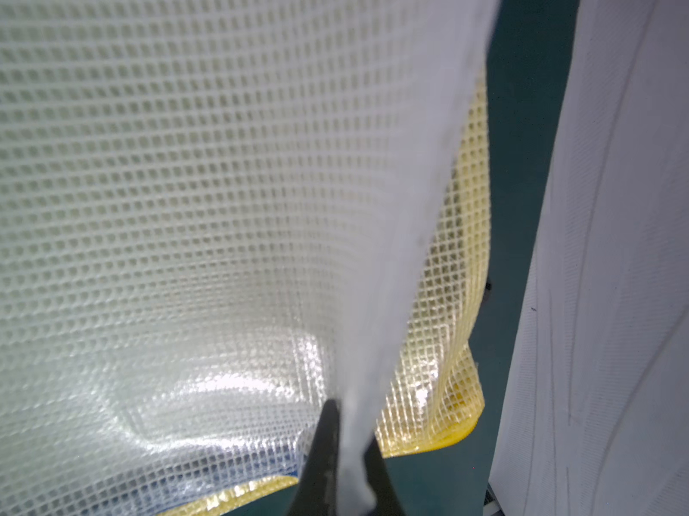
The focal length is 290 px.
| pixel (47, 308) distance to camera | 7 cm |
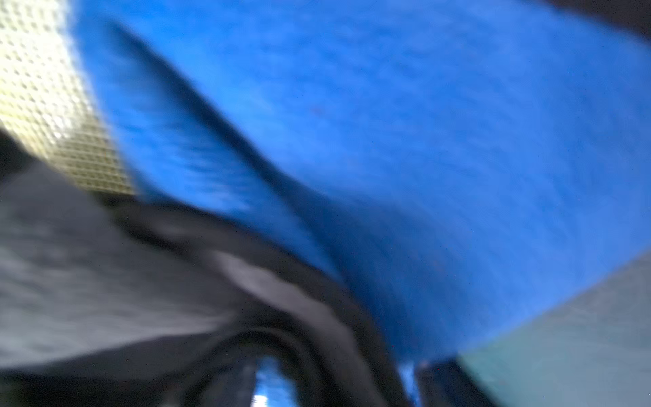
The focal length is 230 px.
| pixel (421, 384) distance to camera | 7 cm |
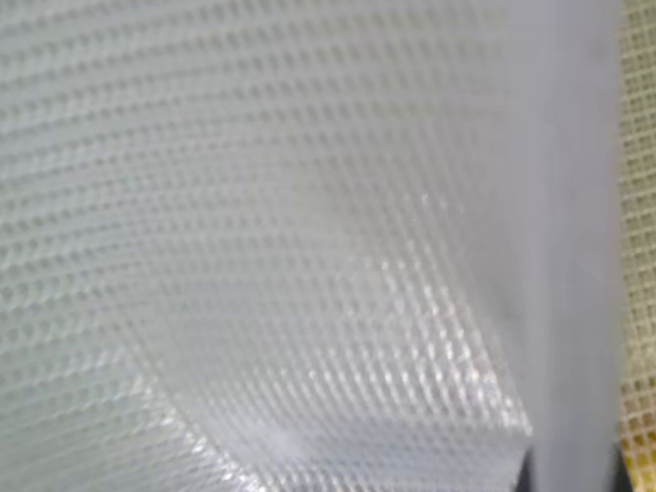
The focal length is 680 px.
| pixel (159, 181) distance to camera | 12 cm |
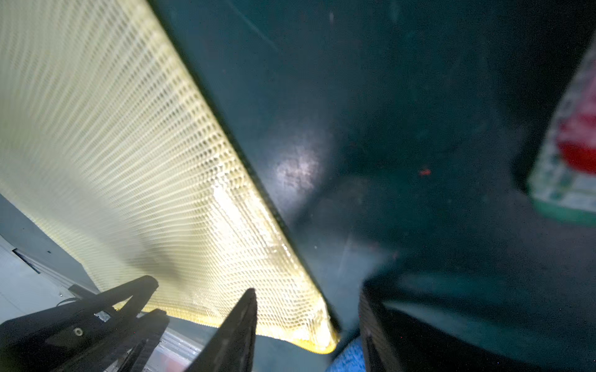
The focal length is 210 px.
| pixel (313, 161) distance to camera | 7 cm |
